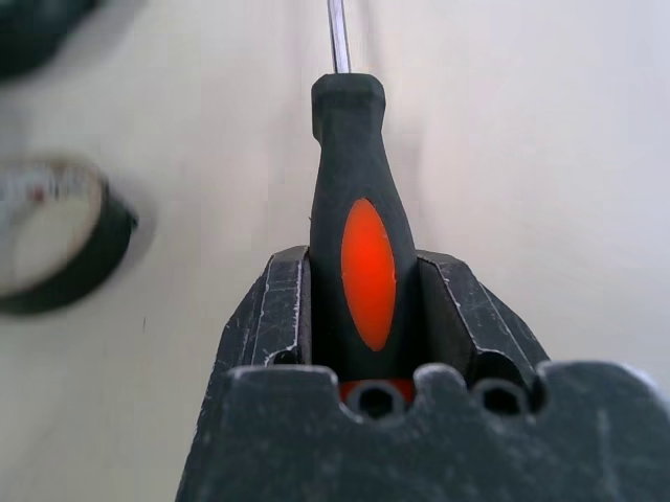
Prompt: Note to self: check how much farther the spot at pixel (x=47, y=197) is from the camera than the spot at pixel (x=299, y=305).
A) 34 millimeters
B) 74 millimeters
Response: B)

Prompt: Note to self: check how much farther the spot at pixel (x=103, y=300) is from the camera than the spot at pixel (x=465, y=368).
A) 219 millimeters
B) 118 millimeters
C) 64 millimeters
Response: C)

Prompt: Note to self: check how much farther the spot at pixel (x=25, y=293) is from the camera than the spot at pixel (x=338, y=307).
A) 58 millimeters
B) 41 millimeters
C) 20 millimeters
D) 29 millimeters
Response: B)

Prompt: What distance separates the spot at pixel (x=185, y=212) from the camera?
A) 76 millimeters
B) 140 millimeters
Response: B)

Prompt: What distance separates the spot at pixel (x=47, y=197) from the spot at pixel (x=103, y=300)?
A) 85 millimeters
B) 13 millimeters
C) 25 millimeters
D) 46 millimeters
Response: D)

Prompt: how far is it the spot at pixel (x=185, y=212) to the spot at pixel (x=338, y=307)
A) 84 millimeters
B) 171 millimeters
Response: A)

